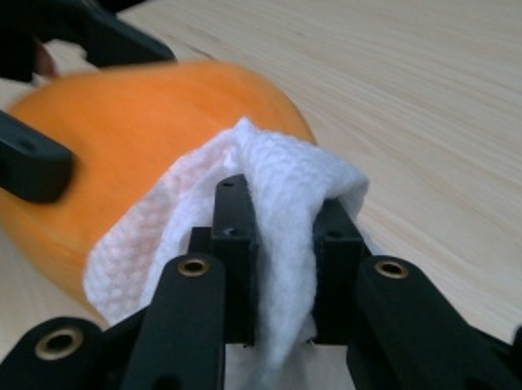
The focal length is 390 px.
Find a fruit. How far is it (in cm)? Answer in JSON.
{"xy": [121, 142], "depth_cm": 11.4}
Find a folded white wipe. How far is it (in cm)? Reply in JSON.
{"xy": [284, 226], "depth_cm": 8.1}
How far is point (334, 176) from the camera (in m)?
0.09
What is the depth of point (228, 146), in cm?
10.2
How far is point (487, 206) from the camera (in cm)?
19.6
